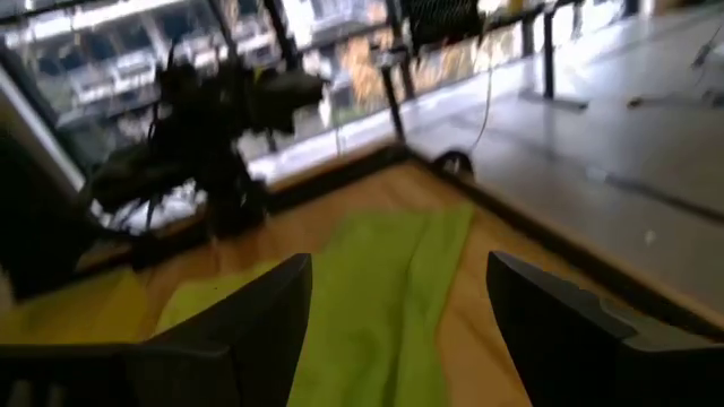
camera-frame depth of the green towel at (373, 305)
0.445 m or so.
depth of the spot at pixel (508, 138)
2.769 m or so.
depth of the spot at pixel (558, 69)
3.507 m or so.
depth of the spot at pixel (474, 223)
0.538 m or so.
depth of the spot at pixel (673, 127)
2.269 m or so.
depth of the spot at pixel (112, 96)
2.786 m or so.
